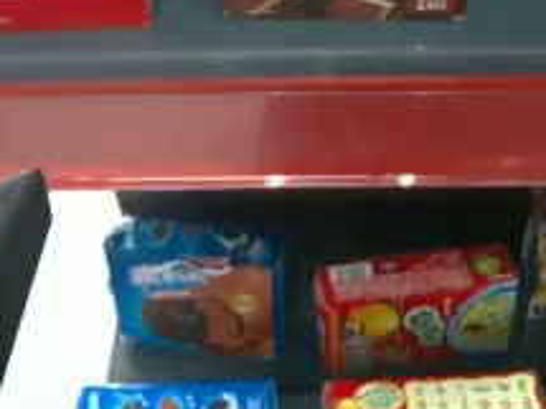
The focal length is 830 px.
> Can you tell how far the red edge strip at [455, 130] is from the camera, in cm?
28.5 cm.
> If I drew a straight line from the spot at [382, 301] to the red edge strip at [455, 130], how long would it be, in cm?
33.8 cm.
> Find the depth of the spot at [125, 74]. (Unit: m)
0.293 m.
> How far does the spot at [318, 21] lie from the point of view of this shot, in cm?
29.8 cm.
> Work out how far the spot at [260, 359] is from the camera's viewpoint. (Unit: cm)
68.5 cm.
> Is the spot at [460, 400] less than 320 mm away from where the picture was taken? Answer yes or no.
No.
